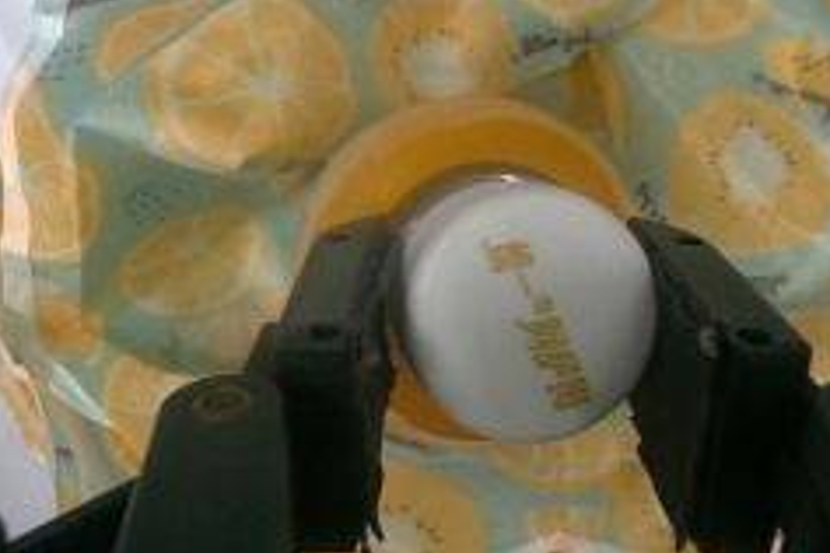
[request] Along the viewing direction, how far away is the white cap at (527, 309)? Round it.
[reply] 9 cm
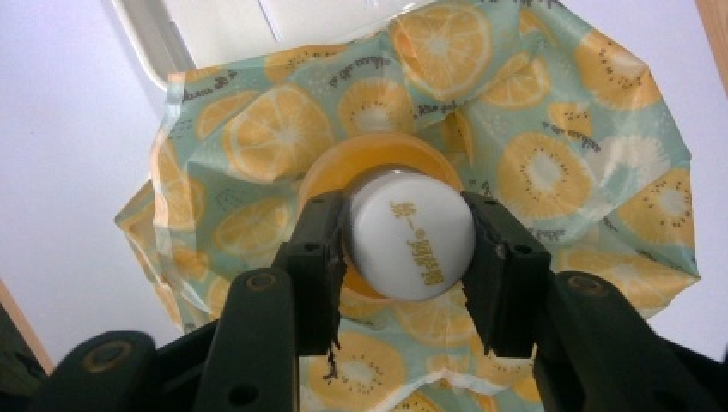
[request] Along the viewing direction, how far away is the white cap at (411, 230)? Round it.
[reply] 9 cm
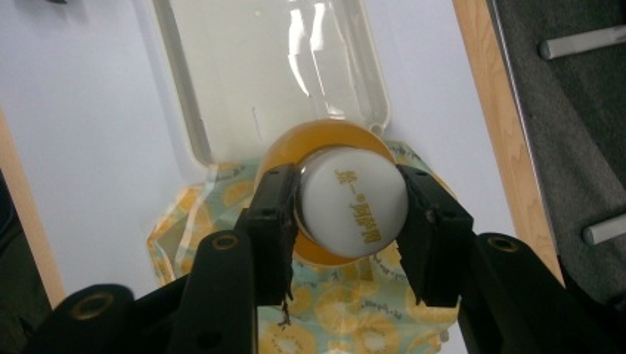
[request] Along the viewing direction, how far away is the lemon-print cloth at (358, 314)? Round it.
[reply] 28 cm
